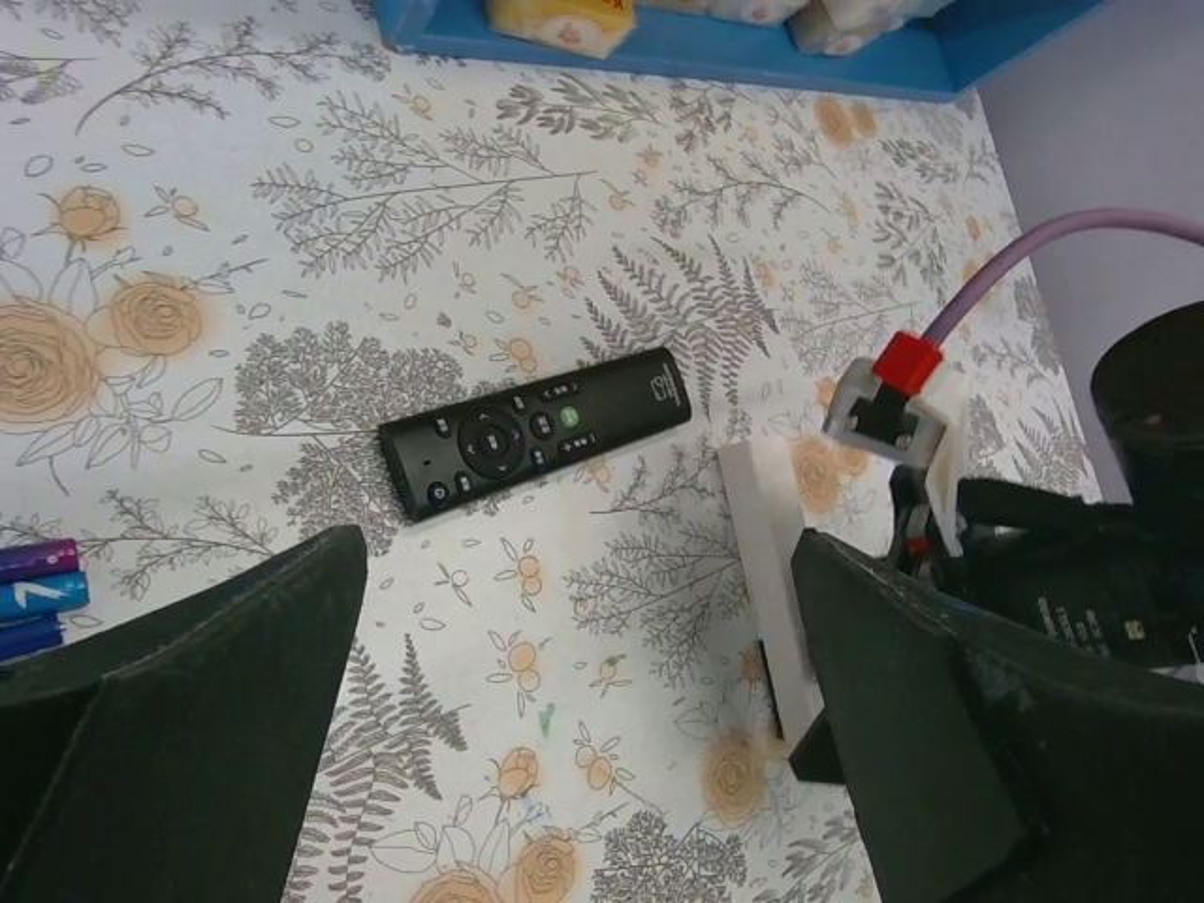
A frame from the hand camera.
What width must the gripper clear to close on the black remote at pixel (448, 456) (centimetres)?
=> 3.7 centimetres
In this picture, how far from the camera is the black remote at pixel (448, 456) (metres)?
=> 0.283 metres
